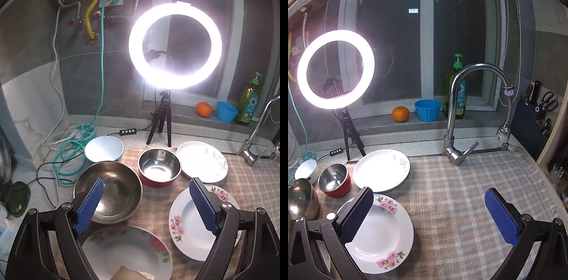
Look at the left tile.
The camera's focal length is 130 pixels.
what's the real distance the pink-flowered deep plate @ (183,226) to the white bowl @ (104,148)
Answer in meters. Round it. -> ~0.30 meters.
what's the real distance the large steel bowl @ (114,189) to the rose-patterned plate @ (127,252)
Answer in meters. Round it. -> ~0.15 meters.
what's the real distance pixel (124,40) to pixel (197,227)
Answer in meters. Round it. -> ~0.59 meters.
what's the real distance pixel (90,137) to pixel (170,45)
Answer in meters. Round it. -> ~0.51 meters.
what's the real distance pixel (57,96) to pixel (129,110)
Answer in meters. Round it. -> ~0.33 meters.
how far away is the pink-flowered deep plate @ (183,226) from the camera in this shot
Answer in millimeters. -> ~239 millimeters.
